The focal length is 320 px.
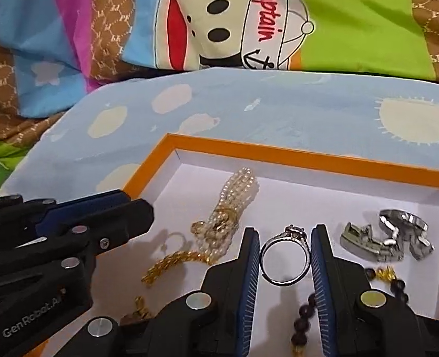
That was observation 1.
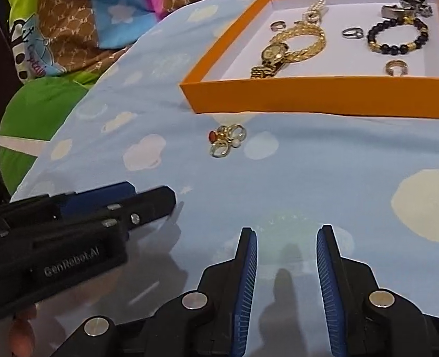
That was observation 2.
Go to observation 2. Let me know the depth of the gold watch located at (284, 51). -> ~264 millimeters
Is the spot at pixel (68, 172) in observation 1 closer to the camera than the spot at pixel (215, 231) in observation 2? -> No
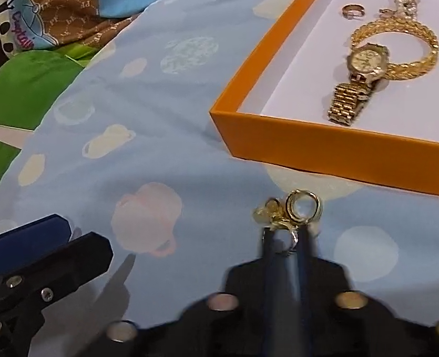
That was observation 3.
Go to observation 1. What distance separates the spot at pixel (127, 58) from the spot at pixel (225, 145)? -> ~302 millimeters
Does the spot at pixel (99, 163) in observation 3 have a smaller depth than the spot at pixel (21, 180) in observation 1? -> Yes
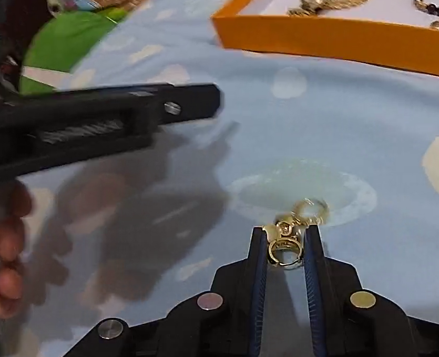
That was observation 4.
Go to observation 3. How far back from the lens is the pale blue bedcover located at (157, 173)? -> ~180 millimeters
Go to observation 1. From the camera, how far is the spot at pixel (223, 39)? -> ~366 millimeters
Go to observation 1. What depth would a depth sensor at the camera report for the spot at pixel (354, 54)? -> ~321 millimeters
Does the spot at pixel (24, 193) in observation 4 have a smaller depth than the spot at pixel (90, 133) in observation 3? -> Yes
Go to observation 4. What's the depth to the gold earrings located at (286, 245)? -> ~129 millimeters
